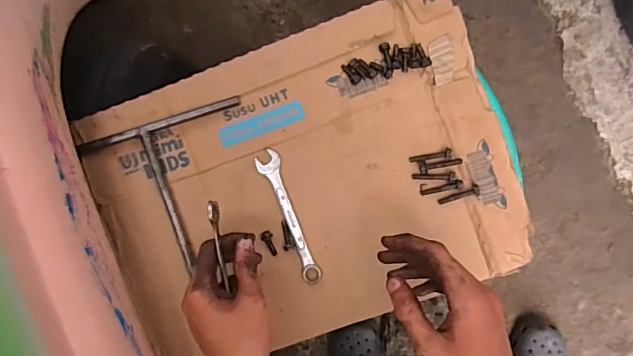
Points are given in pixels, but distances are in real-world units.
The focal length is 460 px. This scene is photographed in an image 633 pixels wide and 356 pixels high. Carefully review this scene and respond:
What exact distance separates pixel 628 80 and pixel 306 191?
0.744m

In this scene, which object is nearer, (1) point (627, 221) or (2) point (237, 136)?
(2) point (237, 136)

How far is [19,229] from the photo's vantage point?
335 millimetres

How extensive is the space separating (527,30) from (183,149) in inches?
28.02

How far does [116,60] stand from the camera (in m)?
0.544

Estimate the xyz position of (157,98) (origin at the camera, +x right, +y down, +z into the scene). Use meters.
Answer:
(-0.160, -0.080, 0.464)

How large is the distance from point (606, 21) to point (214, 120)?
0.790m

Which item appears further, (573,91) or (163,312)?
(573,91)

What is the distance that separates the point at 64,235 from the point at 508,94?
31.27 inches

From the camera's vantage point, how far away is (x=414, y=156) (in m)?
0.453

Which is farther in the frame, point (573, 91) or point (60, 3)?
point (573, 91)

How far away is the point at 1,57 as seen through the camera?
358mm

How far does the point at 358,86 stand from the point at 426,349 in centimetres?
24.7

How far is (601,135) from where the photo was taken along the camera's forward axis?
2.876 ft

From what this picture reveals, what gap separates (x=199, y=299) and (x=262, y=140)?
0.164m

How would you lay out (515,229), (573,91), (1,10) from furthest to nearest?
(573,91), (515,229), (1,10)

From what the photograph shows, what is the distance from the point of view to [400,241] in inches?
14.21

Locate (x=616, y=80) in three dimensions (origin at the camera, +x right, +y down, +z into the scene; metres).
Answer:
(0.564, -0.183, 0.867)

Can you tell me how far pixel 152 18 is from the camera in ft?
2.983

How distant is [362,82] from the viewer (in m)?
0.448

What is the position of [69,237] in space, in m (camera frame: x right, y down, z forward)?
(-0.196, 0.047, 0.365)

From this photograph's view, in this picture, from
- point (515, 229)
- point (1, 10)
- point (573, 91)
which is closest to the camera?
point (1, 10)

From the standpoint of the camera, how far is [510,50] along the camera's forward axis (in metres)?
0.875
